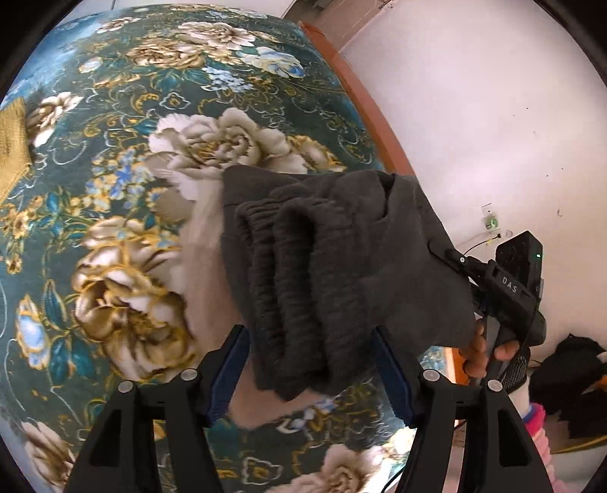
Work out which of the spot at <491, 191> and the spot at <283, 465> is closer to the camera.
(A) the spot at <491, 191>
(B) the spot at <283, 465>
(B) the spot at <283, 465>
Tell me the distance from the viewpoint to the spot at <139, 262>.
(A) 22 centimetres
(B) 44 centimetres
(A) 22 centimetres
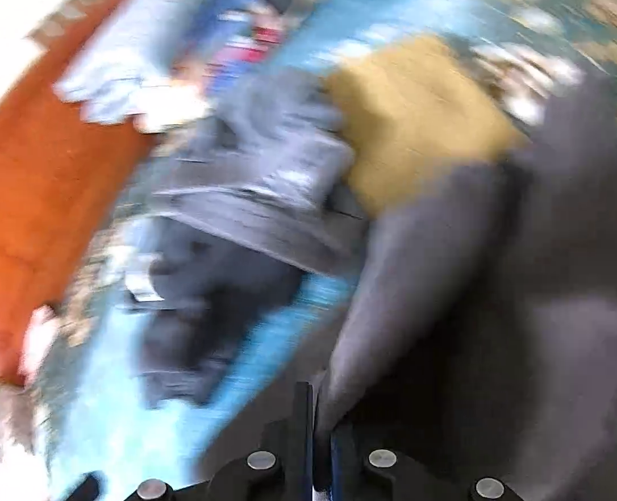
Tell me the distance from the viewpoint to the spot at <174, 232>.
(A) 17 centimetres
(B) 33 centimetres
(B) 33 centimetres
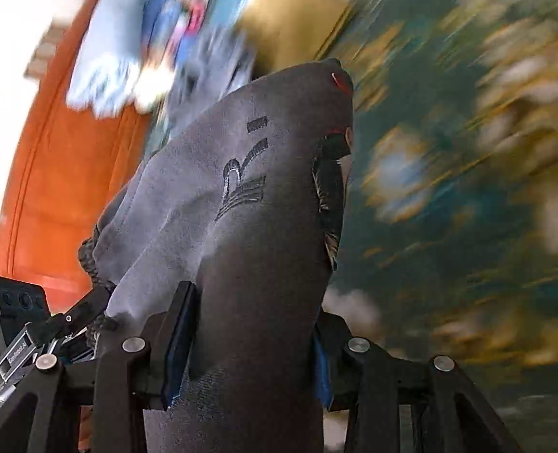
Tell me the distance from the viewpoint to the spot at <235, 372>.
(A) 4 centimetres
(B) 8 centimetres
(B) 8 centimetres
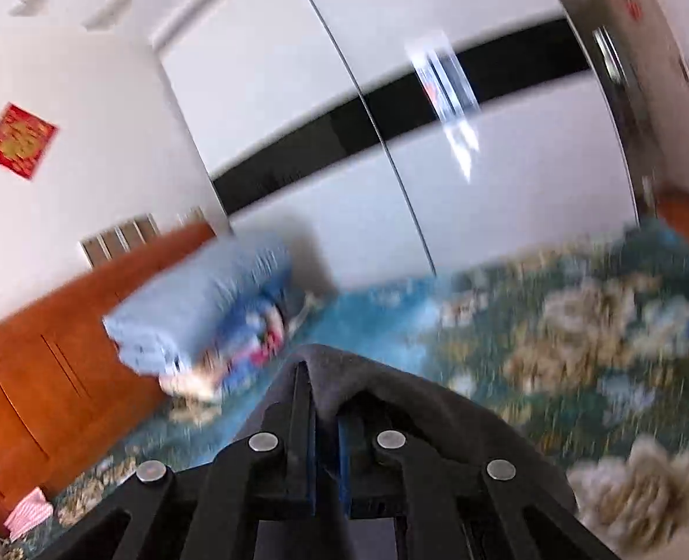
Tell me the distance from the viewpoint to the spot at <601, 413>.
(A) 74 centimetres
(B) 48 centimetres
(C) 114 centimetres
(B) 48 centimetres
